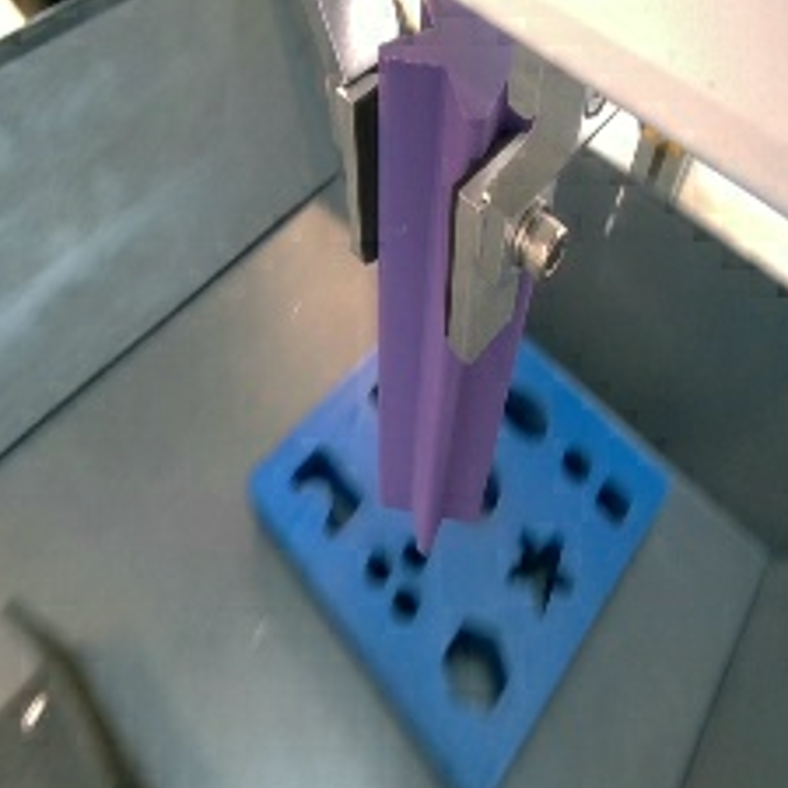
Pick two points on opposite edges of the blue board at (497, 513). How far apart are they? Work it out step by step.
Physical size ≈ 23.5 cm
Edge pixels: (356, 650), (603, 411)
Size in pixels = √((603 − 356)² + (650 − 411)²) = 344 px
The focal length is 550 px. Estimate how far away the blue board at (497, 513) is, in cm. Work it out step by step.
Depth = focal length × physical size / size in pixels = 550 × 23.5 / 344 = 37.6 cm
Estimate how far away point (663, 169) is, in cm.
55.0
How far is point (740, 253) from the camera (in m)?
0.374
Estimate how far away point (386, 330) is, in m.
0.166
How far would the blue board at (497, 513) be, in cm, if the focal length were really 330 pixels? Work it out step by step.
Depth = focal length × physical size / size in pixels = 330 × 23.5 / 344 = 22.5 cm
